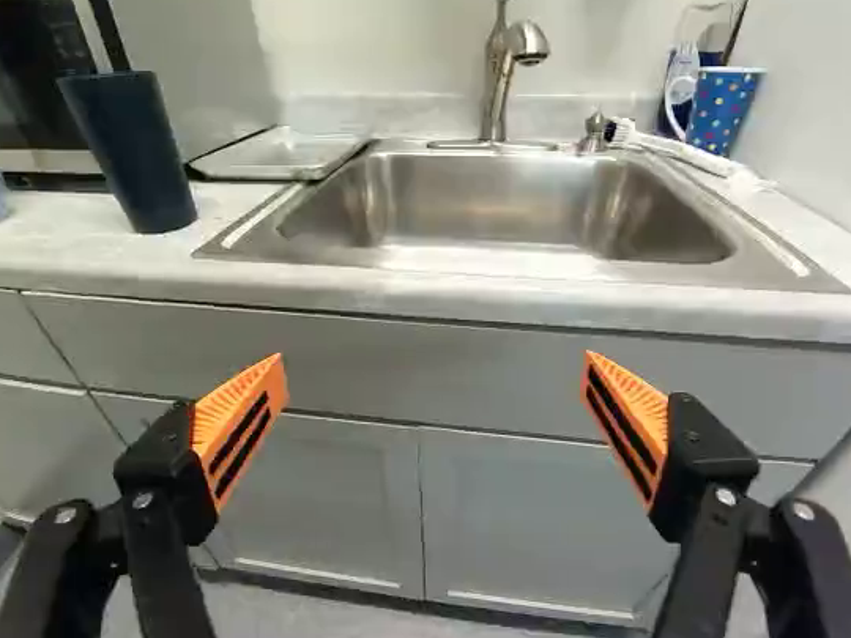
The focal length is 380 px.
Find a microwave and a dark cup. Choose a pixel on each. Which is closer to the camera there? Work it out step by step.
Microwave: pixel (180, 22), depth: about 54.8 cm
Dark cup: pixel (141, 163), depth: about 40.2 cm
Depths: 40.2 < 54.8
Answer: dark cup
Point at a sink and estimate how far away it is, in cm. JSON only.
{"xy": [505, 211], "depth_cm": 76.3}
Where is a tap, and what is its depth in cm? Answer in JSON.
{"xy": [498, 76], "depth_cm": 64.8}
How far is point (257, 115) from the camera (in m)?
0.763
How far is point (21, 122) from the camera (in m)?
0.516
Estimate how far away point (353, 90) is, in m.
0.837
